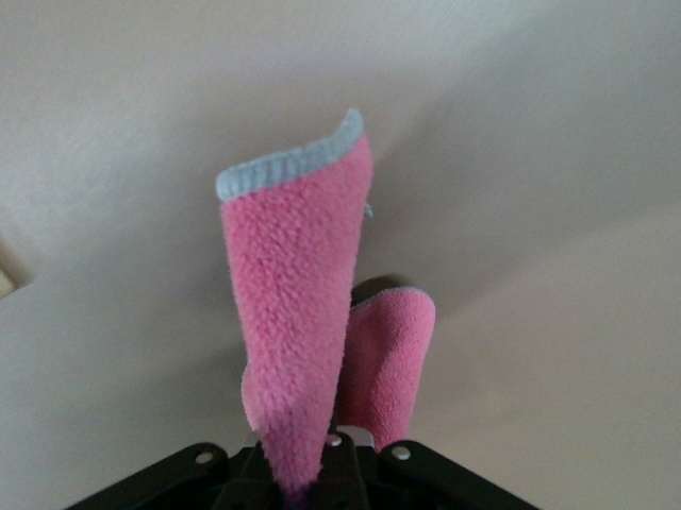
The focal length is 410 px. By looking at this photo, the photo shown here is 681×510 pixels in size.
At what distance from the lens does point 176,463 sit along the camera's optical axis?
10.6cm

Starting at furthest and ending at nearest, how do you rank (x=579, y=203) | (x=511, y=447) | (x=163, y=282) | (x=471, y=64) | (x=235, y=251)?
1. (x=511, y=447)
2. (x=163, y=282)
3. (x=579, y=203)
4. (x=471, y=64)
5. (x=235, y=251)

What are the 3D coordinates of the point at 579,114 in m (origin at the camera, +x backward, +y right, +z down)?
(-0.200, 0.116, -0.070)

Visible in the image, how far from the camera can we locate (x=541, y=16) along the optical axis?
7.24 inches

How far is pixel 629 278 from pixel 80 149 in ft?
1.038

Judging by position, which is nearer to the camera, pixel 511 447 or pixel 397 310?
pixel 397 310

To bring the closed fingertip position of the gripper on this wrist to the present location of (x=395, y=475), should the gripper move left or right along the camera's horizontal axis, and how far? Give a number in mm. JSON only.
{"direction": "right", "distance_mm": 24}

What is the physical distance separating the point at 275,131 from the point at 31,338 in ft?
0.741

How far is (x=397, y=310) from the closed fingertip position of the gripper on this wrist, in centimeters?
7.4

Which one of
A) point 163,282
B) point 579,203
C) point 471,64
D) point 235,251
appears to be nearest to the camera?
point 235,251

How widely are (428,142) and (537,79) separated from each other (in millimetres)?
58

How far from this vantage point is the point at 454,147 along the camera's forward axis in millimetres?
210

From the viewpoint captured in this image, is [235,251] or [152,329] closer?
[235,251]

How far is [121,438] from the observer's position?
316mm

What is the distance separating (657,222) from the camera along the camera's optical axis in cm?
22.1

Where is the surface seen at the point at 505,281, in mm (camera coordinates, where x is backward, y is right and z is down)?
(-240, 95, 14)

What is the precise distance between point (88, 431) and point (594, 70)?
1.330 ft

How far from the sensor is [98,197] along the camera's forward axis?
9.18 inches

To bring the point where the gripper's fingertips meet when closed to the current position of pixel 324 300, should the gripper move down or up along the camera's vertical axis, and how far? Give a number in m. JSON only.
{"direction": "up", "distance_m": 0.048}

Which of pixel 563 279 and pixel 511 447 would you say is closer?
pixel 563 279

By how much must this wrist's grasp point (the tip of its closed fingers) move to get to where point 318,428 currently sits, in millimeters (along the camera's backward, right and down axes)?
(58, 4, -15)

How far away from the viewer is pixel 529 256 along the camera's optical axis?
233 mm

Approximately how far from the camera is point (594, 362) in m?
0.261

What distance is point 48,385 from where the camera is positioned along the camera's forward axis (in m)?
0.297

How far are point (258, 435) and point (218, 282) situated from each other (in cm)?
14.6

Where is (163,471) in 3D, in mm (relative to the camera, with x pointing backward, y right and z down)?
(-103, -46, 54)

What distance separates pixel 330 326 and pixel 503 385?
0.208 metres
